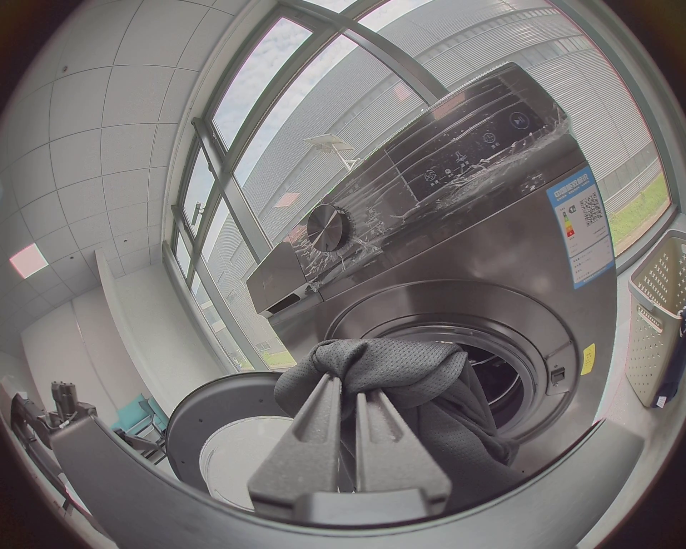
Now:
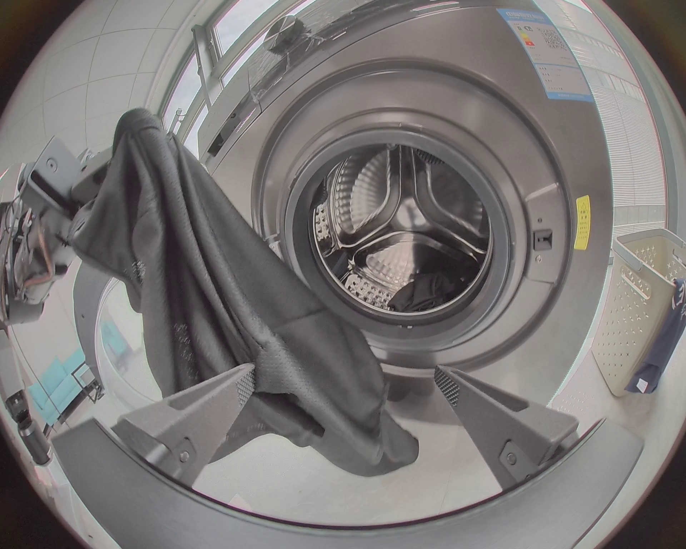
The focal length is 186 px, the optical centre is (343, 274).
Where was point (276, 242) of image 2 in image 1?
hidden
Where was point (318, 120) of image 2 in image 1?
[381, 317]
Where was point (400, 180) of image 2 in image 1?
hidden
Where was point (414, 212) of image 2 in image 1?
hidden
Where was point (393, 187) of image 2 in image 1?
hidden
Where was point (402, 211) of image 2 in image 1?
hidden
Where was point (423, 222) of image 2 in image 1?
hidden
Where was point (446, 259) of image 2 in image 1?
hidden
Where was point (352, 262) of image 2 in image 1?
hidden
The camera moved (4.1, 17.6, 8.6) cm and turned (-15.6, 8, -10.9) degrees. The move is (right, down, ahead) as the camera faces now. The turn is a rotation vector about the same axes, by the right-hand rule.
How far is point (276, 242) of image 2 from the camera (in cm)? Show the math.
In image 1: hidden, so can't triangulate
Estimated depth ≈ 31.3 cm
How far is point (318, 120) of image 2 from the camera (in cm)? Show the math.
In image 1: (381, 317)
Lens distortion: too large to triangulate
Estimated depth ≈ 17.8 cm
